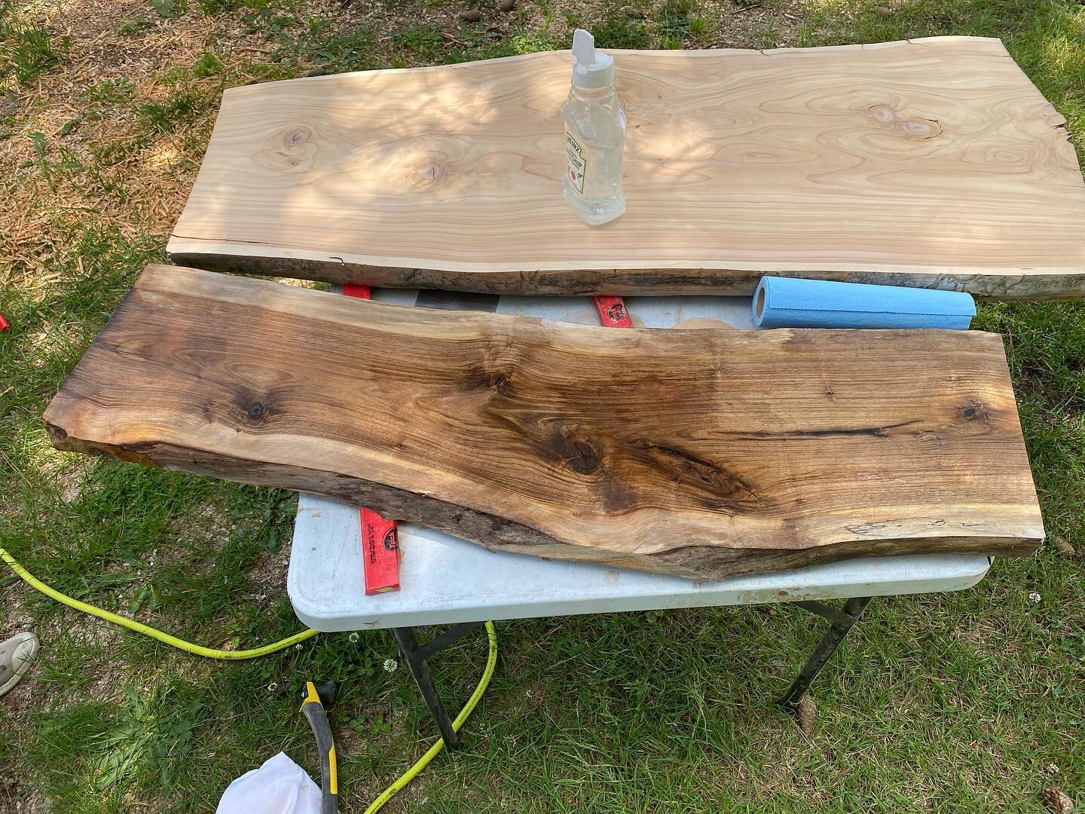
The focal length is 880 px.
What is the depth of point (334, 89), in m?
1.303
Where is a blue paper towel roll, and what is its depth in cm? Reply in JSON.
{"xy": [857, 305], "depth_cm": 102.0}
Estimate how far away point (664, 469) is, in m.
0.920
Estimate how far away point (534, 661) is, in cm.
139.6
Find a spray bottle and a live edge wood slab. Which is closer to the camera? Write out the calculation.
Spray bottle: at (594, 135), depth ≈ 106.4 cm
Live edge wood slab: at (569, 426), depth ≈ 94.8 cm
Depths: 94.8 < 106.4
Closer to the camera: live edge wood slab
